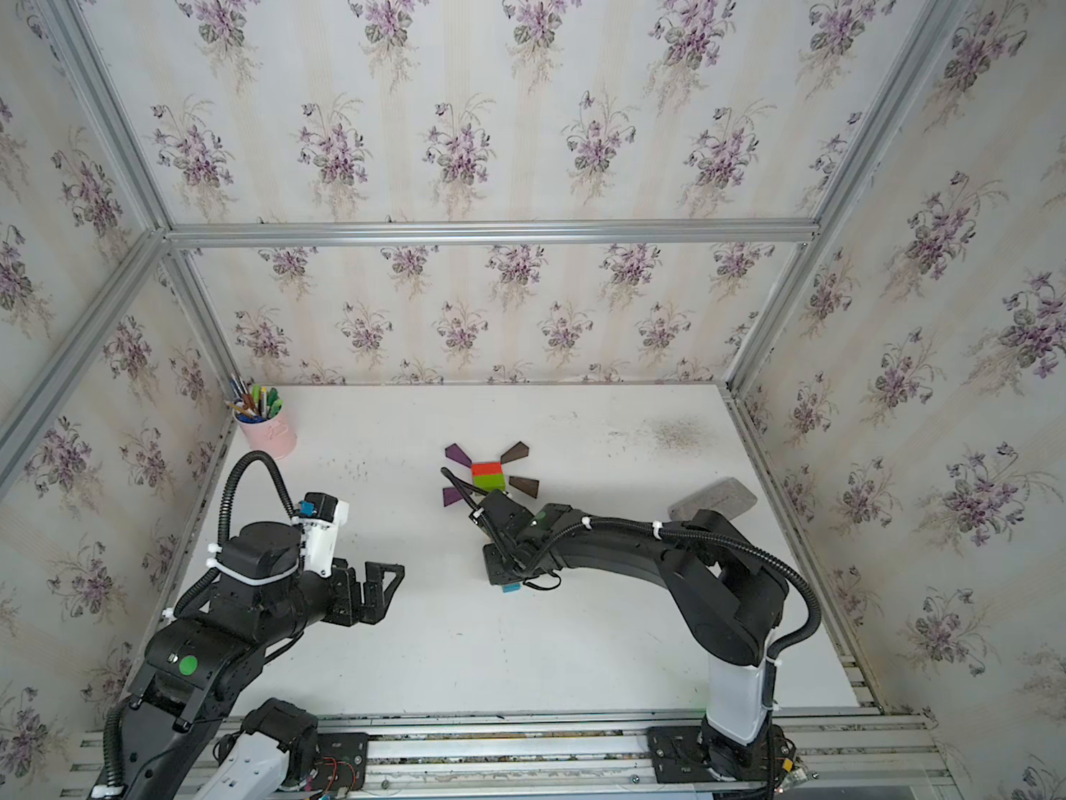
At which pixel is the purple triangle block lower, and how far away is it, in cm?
(455, 452), 107.7 cm
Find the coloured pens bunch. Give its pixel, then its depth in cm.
(252, 403), 104.3 cm
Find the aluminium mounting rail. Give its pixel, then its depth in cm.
(584, 756), 76.2 cm
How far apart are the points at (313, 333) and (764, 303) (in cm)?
97.5
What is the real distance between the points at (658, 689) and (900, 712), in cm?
38.1
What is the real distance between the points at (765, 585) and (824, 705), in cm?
46.8
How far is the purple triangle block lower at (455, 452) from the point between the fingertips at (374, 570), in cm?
42.7
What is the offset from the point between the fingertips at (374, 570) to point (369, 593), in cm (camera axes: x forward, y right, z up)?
-9.8, 1.3, -0.1
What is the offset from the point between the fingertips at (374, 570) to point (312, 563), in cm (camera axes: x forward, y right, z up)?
-9.5, -5.1, 3.1
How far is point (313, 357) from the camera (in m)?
1.202
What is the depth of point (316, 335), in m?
1.170
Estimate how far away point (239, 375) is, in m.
1.211
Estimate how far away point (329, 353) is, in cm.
120.2
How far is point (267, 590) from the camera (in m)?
0.492
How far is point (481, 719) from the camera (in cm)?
80.2
